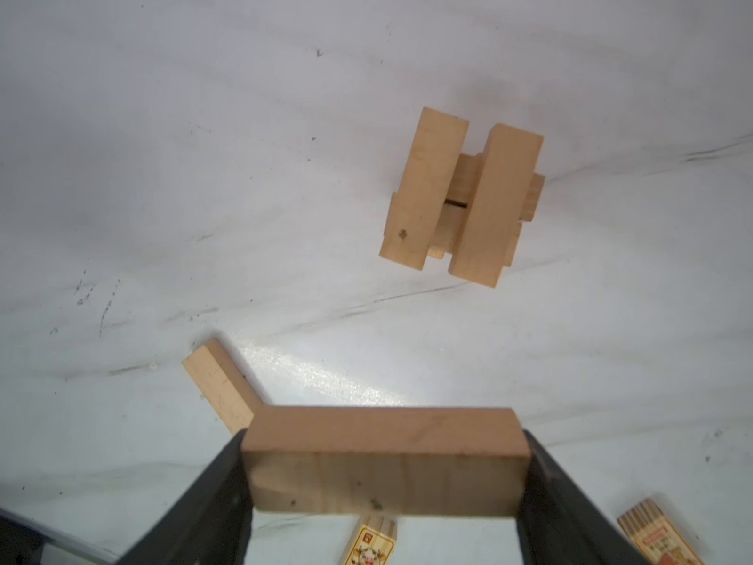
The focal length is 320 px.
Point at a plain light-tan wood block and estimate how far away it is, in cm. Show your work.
Pixel: (444, 462)
Edge pixels: (242, 458), (529, 462)
Apparent size = sqrt((529 - 242)^2 + (462 - 458)^2) = 287 px
Physical size: about 7.4 cm
Depth = focal length * physical size / apparent size = 320 * 7.4 / 287 = 8.3 cm
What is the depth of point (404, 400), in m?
0.24
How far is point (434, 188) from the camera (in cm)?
16.1
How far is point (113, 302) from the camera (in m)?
0.25
